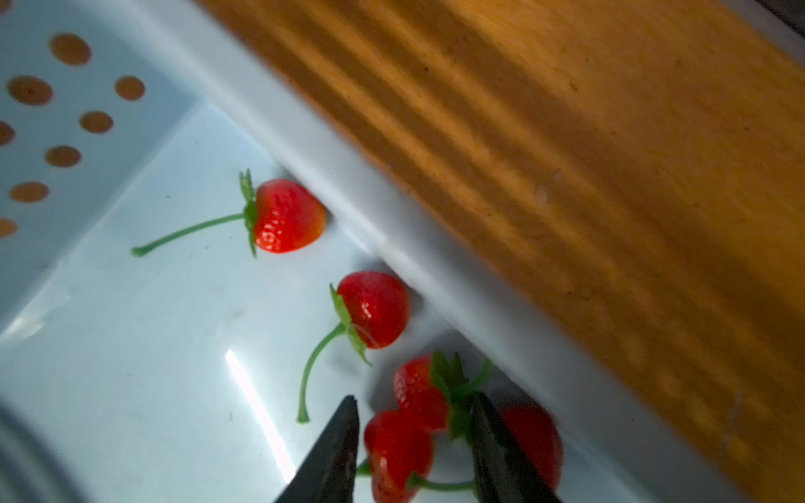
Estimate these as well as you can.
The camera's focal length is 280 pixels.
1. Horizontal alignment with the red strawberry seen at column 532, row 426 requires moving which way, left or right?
My answer: right.
